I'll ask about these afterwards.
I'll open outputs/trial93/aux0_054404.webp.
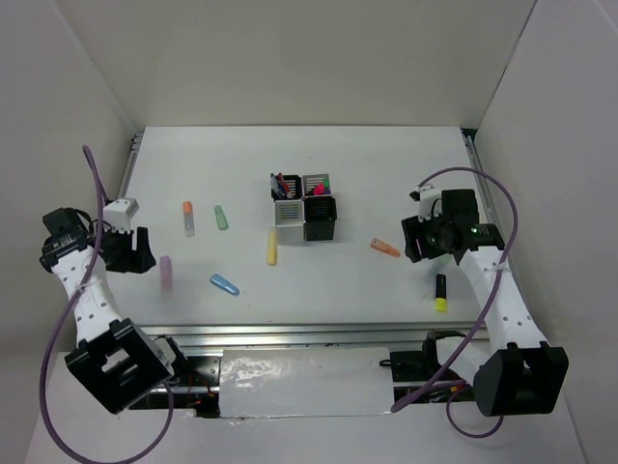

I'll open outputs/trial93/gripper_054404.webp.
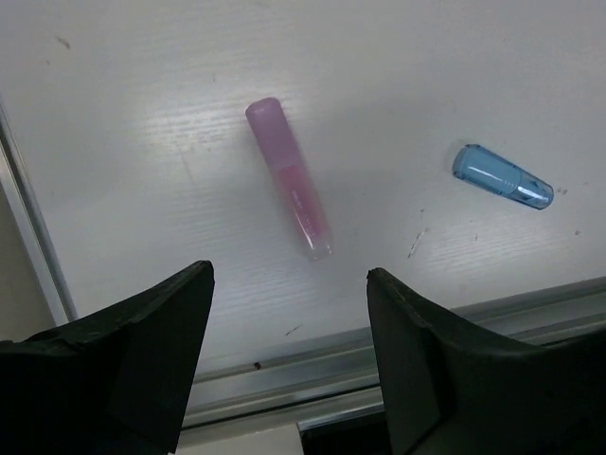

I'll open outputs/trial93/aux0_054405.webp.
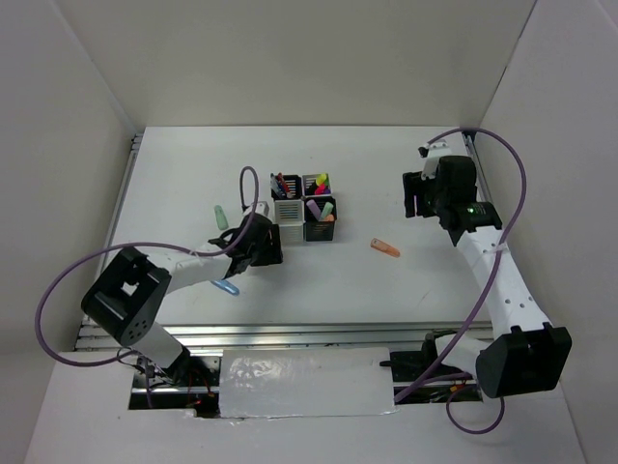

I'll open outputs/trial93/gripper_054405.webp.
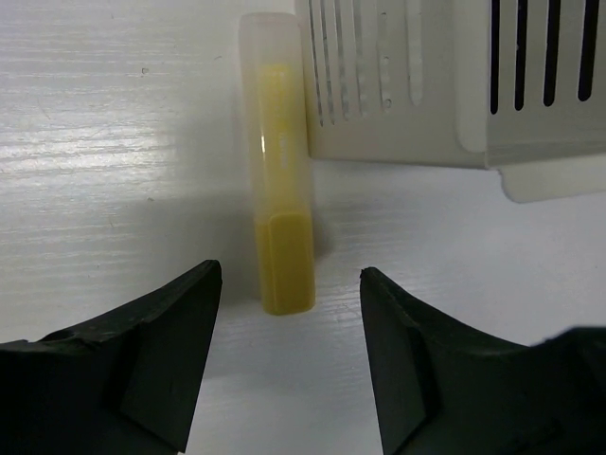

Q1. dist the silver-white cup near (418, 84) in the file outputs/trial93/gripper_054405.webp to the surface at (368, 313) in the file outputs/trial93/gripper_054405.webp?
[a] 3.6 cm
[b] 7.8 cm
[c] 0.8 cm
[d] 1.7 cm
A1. b

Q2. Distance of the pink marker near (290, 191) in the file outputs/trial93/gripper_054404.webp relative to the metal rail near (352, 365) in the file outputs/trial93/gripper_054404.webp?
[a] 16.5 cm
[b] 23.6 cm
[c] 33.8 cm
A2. a

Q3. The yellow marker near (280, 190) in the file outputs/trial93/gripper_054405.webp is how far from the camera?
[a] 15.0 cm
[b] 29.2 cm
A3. a

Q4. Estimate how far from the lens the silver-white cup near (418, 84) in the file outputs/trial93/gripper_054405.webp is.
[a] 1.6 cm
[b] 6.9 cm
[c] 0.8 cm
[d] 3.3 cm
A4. b

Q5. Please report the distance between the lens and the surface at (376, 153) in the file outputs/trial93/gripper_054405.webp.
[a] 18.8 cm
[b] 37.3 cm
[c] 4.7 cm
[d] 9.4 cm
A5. d

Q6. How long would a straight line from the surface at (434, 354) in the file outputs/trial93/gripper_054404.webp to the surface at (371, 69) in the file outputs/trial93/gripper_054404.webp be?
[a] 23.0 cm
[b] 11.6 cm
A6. a

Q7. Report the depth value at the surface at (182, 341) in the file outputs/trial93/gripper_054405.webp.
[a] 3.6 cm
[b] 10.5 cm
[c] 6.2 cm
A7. b

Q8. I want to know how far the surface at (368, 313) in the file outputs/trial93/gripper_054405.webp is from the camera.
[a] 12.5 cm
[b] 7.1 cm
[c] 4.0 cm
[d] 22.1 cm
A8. a

